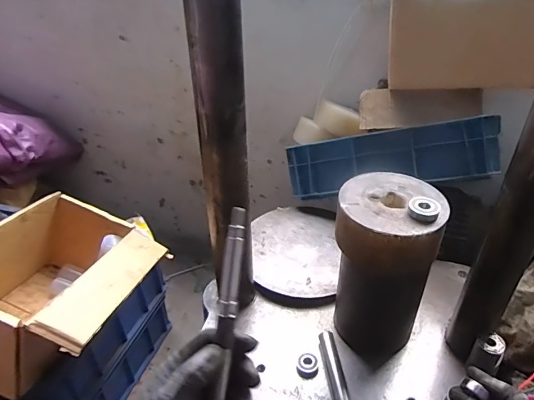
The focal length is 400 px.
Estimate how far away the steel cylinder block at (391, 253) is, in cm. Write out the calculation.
Edge pixels: (405, 174), (351, 349)
Actual size ≈ 27.9 cm
Apparent size = √((405 - 351)² + (349 - 174)²) = 183 px
Distance = focal length · actual size / apparent size = 400 · 27.9 / 183 = 61.0 cm
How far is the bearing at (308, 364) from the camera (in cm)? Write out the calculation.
Edge pixels: (307, 352), (307, 379)
Actual size ≈ 4.1 cm
Apparent size = 379 - 352 = 27 px
Distance = focal length · actual size / apparent size = 400 · 4.1 / 27 = 60.7 cm
